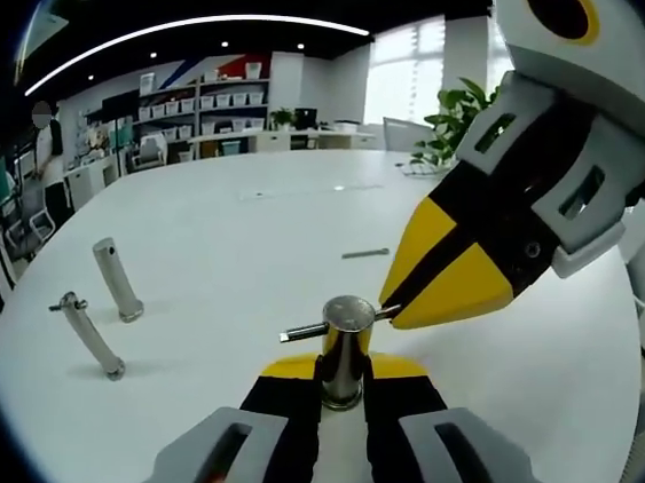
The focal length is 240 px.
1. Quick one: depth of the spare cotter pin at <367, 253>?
0.248 m
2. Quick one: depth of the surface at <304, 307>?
0.177 m
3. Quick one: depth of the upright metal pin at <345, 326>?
0.084 m
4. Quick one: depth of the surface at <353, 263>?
0.233 m
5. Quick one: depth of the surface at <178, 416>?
0.089 m
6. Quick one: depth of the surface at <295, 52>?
4.282 m
